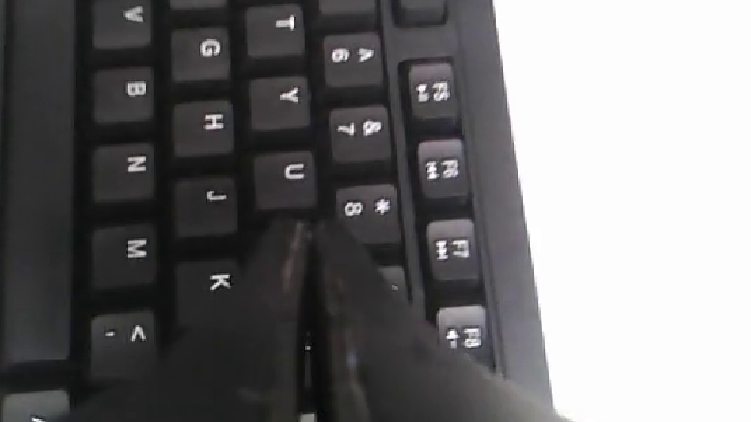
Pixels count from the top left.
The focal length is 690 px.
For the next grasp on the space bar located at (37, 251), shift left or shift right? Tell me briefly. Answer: Left, that's it.
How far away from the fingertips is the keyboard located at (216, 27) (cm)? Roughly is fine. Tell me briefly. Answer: Close to 8 cm.
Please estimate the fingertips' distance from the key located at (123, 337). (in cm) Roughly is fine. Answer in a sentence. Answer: That's about 6 cm.
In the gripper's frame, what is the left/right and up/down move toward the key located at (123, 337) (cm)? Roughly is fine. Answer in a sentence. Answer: It's 4 cm left and 3 cm down in the gripper's frame.
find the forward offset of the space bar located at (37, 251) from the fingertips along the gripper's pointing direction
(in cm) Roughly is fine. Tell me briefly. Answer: 4 cm forward.
